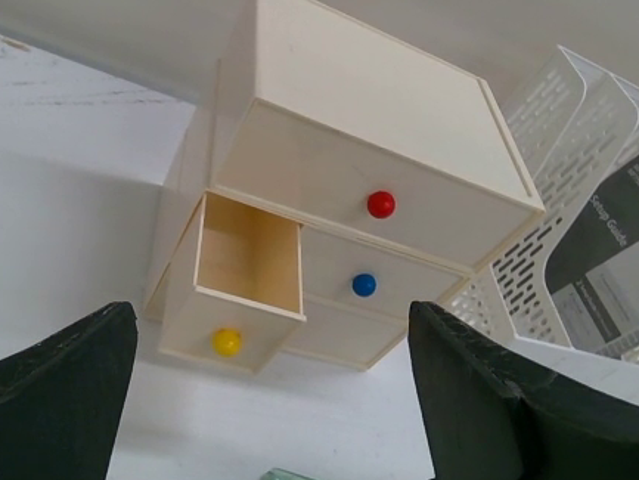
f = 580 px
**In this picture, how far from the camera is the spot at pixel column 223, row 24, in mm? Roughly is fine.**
About 668 millimetres

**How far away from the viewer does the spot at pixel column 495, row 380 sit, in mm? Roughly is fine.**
About 91 millimetres

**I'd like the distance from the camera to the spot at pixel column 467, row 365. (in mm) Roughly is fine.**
About 100 millimetres

